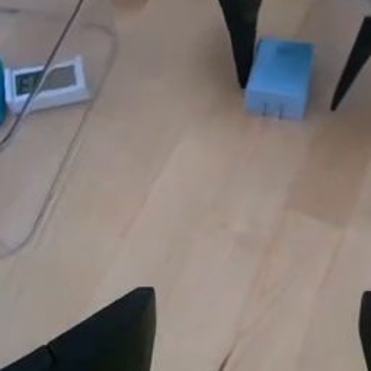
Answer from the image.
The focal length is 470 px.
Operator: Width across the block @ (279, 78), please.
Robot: approx. 4.6 centimetres
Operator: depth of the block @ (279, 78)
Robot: approx. 36.1 centimetres
